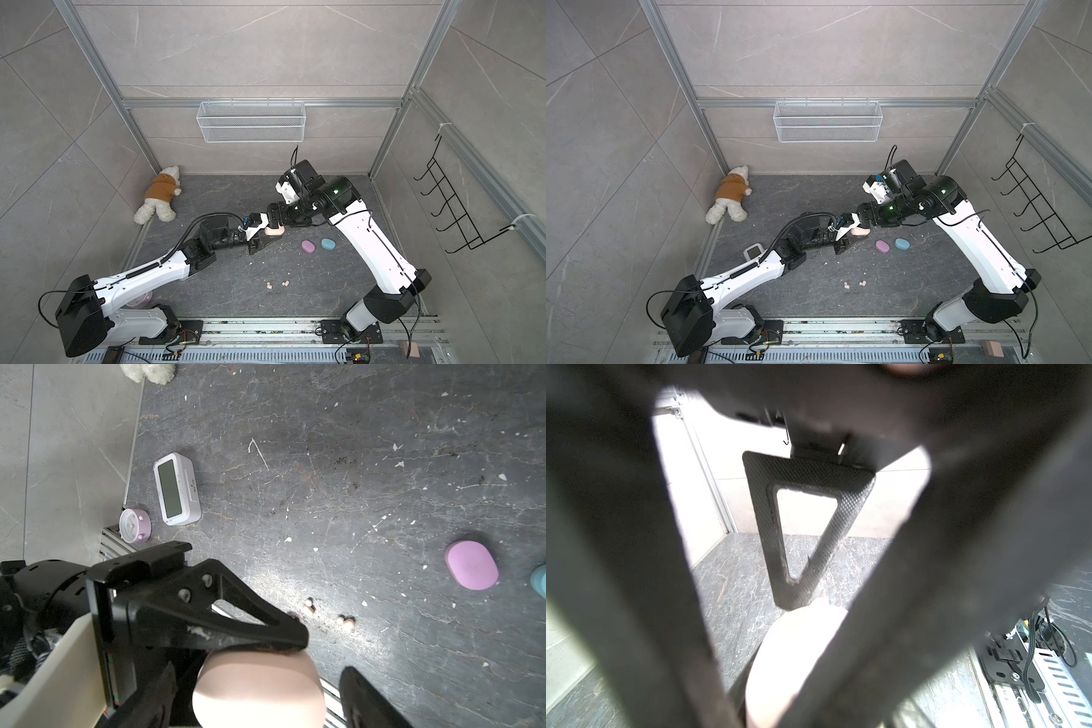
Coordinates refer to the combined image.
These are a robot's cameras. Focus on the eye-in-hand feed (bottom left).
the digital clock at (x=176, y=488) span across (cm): 8.7
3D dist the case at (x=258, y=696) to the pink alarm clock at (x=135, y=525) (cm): 58.1
